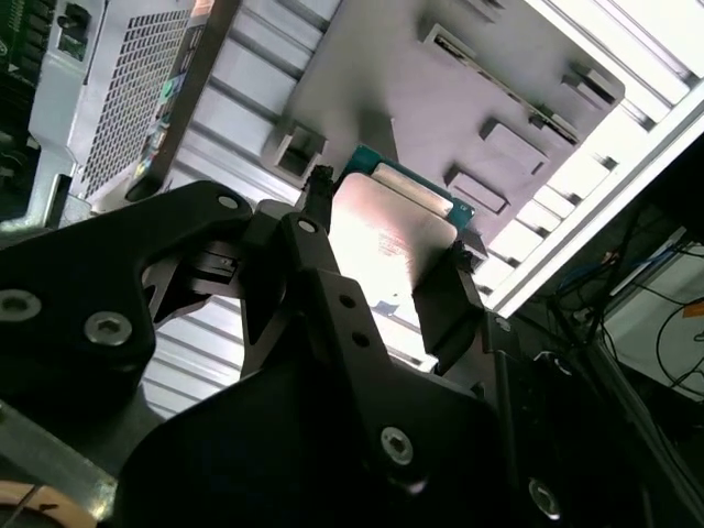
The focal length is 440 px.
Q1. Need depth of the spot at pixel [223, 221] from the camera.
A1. I'd say 9.9 centimeters.

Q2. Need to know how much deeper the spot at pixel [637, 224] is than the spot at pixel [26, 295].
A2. Roughly 124.6 centimeters.

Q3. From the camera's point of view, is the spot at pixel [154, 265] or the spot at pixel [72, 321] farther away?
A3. The spot at pixel [154, 265] is further away.

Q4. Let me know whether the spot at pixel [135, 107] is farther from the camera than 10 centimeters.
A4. Yes

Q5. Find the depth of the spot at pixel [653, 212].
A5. Depth: 128.7 centimeters.

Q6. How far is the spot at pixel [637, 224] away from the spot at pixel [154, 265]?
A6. The distance is about 152.8 centimeters.

